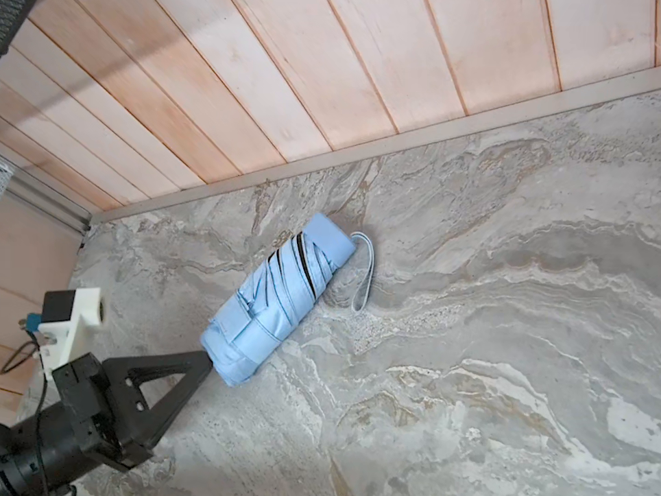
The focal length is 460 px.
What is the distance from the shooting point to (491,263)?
339 millimetres

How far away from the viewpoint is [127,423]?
0.317 metres

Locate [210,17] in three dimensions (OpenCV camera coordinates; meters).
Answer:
(-0.107, -0.189, 0.435)

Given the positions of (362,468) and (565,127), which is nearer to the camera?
(362,468)

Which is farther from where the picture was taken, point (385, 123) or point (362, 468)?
point (385, 123)

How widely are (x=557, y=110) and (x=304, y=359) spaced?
279 mm

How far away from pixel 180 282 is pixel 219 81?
0.211m

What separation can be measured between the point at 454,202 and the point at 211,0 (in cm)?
26.3

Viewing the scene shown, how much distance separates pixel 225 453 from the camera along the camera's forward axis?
38.8cm

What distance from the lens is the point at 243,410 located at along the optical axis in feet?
1.310

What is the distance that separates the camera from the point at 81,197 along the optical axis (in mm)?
738

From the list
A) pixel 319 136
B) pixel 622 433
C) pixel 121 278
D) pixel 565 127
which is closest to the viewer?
pixel 622 433

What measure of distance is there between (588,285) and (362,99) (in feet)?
0.873

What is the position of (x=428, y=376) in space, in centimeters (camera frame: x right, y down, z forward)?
(7.0, 8.8, 32.4)

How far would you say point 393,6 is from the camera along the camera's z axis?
1.246 feet

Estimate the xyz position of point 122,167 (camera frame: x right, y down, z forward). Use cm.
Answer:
(-28.6, -10.0, 64.9)

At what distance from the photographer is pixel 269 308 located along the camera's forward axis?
0.389 metres

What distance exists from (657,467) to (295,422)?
244mm

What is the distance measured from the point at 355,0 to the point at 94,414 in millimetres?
348

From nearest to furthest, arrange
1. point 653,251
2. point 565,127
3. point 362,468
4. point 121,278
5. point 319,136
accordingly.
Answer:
point 653,251 → point 362,468 → point 565,127 → point 319,136 → point 121,278

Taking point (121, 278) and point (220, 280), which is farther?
point (121, 278)

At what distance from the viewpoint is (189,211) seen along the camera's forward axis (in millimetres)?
599

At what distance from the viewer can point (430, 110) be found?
1.474 feet
